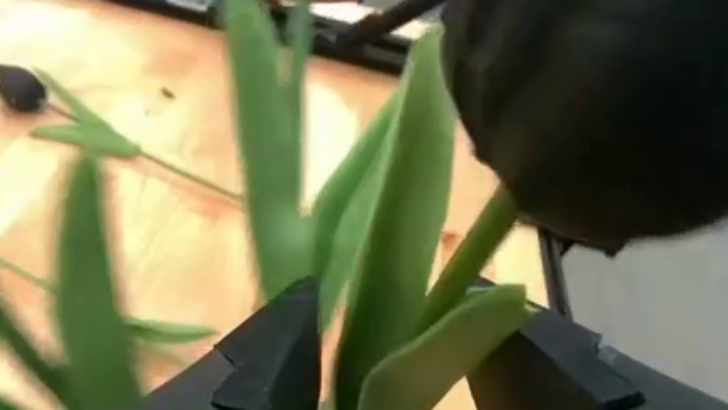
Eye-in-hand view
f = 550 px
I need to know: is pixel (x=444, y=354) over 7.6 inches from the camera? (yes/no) No
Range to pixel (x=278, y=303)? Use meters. 0.088
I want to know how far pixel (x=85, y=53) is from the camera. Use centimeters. 57.1
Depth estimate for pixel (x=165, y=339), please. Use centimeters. 35.2
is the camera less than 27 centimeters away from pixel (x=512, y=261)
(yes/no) No
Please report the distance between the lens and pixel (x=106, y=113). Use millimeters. 509
